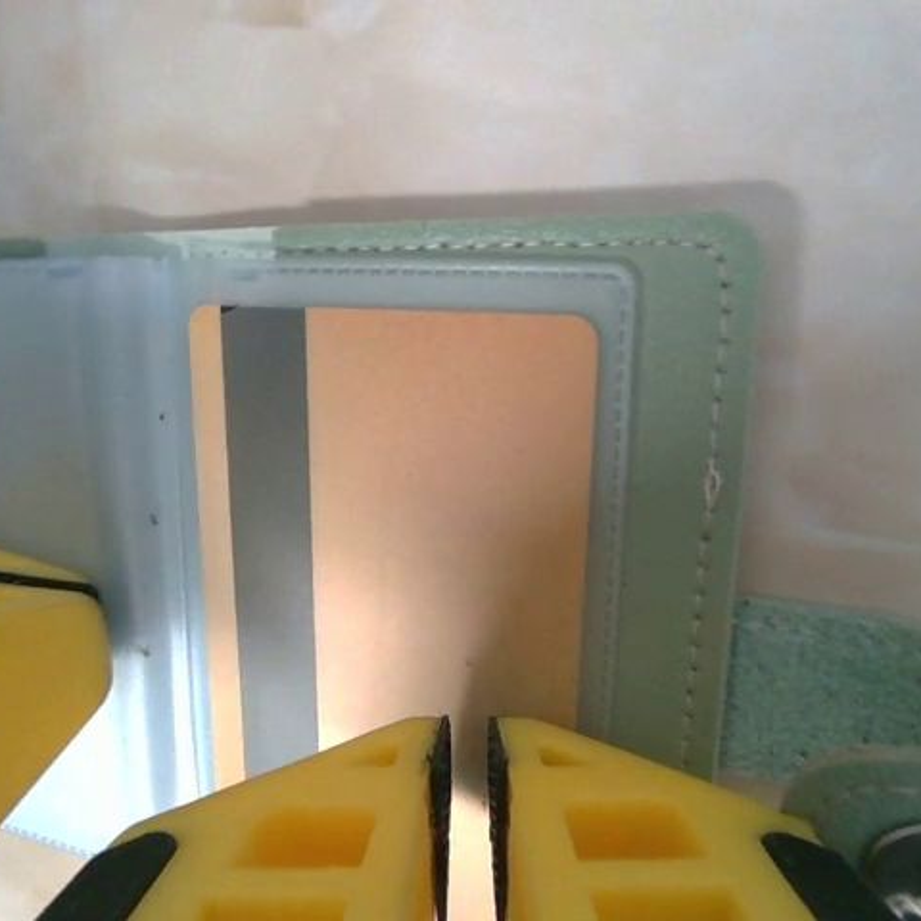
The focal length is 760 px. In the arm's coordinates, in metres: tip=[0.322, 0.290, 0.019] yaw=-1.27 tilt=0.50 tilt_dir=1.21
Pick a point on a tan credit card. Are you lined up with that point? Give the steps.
Tan credit card: pixel (448, 499)
Where the gripper would land: (483, 739)
Offset right in the picture ≈ -0.004 m
Offset up in the picture ≈ 0.032 m
Picture right, in the arm's axes = (cos(yaw), sin(yaw)) = (cos(-1.27), sin(-1.27)) = (0.296, -0.955)
Picture up, in the arm's axes = (-sin(yaw), cos(yaw)) = (0.955, 0.296)
Move = offset right × picture right + offset up × picture up = -0.004 × (0.296, -0.955) + 0.032 × (0.955, 0.296) = (0.029, 0.013) m
Target = tip + move = (0.322, 0.290) + (0.029, 0.013) = (0.351, 0.303) m
Length of the move = √(0.029² + 0.013²) = 0.032 m
Lined up (within 0.02 m)? 0.032 ≥ 0.02, so no
